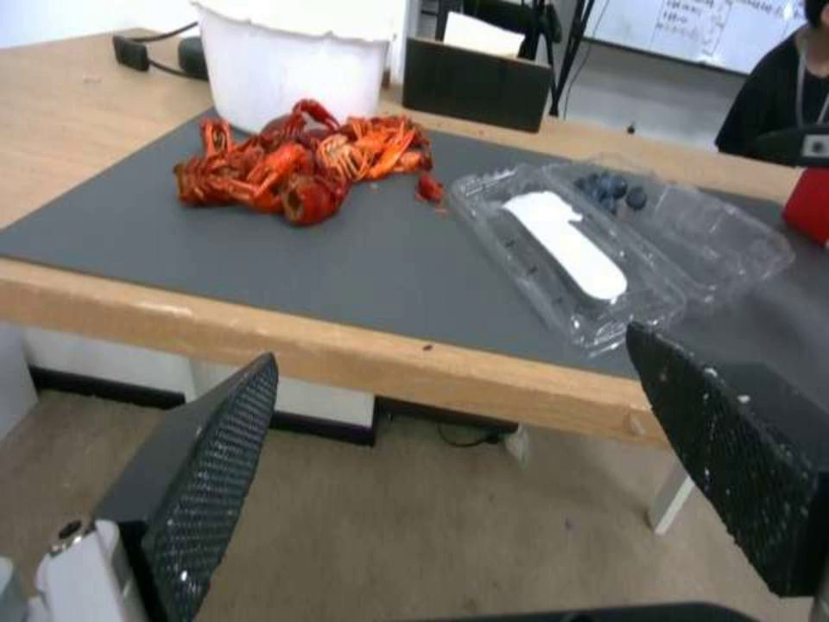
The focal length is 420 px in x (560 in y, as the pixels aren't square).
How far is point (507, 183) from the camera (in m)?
0.411
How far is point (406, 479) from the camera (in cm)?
114.5
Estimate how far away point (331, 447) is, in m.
1.179
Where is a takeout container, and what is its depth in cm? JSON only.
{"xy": [277, 53], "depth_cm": 40.0}
